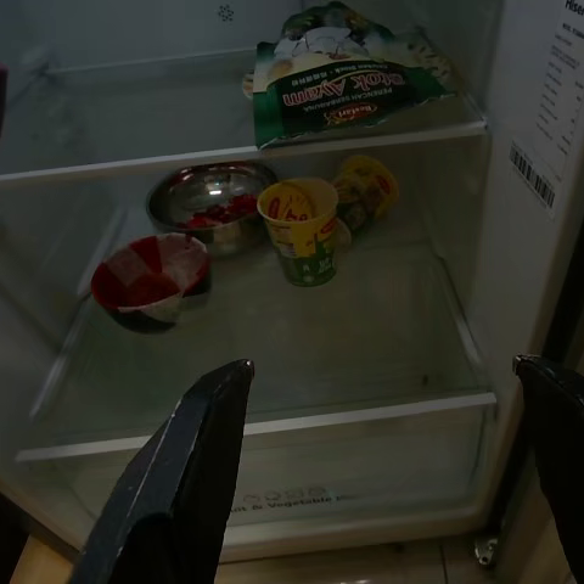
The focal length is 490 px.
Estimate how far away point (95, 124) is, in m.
0.614
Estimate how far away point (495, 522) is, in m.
0.568
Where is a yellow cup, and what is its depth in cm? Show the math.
Position in the image: (304, 243)
Edge pixels: (298, 179), (298, 285)
Apparent span = 285 − 179 = 106 px
True span ≈ 12.0 cm
Distance from the camera = focal length × true span / apparent span = 490 × 12.0 / 106 = 55.5 cm
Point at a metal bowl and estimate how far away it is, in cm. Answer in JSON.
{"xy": [192, 189], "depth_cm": 64.1}
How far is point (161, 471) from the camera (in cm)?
7.1
